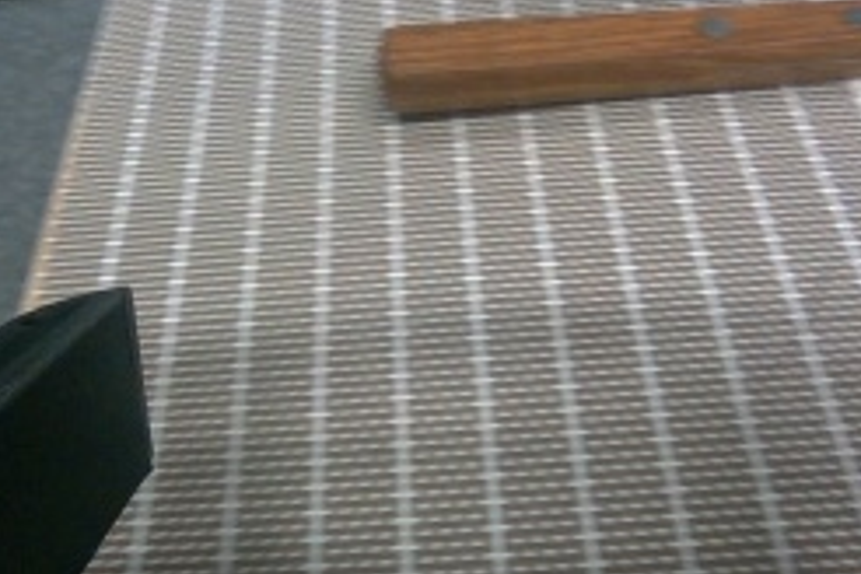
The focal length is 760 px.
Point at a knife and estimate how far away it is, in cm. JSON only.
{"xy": [652, 54], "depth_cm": 13.8}
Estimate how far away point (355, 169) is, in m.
0.143
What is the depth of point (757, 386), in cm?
11.6
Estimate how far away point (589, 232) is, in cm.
13.2
